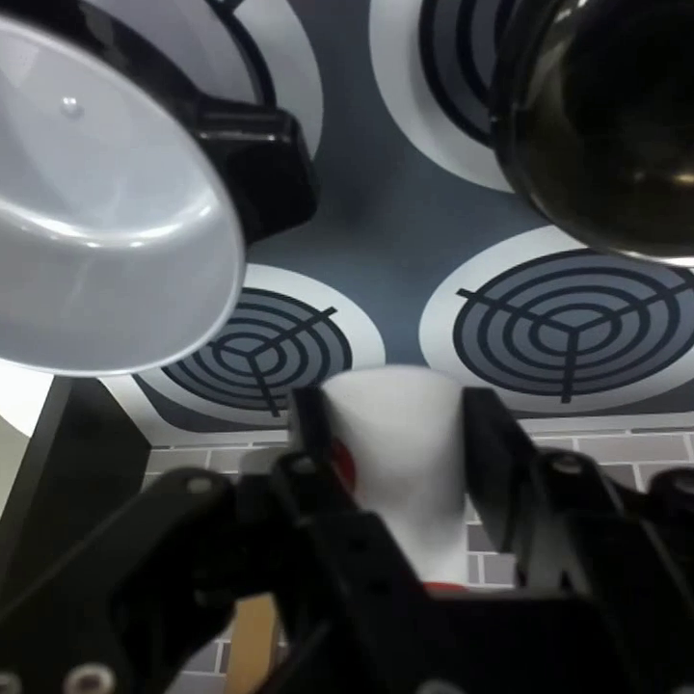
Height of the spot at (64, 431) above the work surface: 0.036 metres
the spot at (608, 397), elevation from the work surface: 0.000 metres
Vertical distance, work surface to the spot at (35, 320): 0.037 metres
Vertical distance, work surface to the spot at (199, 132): 0.057 metres
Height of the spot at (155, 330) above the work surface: 0.045 metres
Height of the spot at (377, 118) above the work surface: 0.000 metres
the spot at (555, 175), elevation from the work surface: 0.040 metres
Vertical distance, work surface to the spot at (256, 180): 0.056 metres
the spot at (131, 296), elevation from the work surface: 0.027 metres
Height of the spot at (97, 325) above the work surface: 0.037 metres
